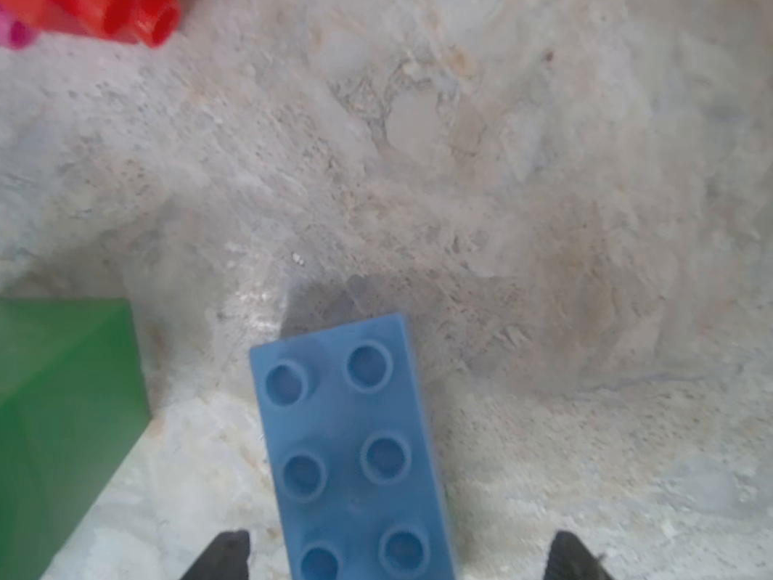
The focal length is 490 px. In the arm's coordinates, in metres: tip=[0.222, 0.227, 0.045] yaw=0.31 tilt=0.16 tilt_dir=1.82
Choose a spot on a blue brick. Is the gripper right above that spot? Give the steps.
Blue brick: at (358, 475)
Spot straight below the gripper: (397, 550)
Error right in the image ≈ -0.007 m
Error up in the image ≈ 0.014 m
Image right, in the arm's axes = (cos(yaw), sin(yaw)) = (cos(0.31), sin(0.31)) = (0.952, 0.305)
Image up, in the arm's axes = (-sin(yaw), cos(yaw)) = (-0.305, 0.952)
Move = error right · image right + error up · image up = -0.007 · (0.952, 0.305) + 0.014 · (-0.305, 0.952) = (-0.011, 0.011) m
Target = tip + move = (0.222, 0.227) + (-0.011, 0.011) = (0.211, 0.238) m
Distance to move = √((-0.011)² + 0.011²) = 0.016 m
Lined up (within 0.02 m)? 0.016 < 0.02, so yes
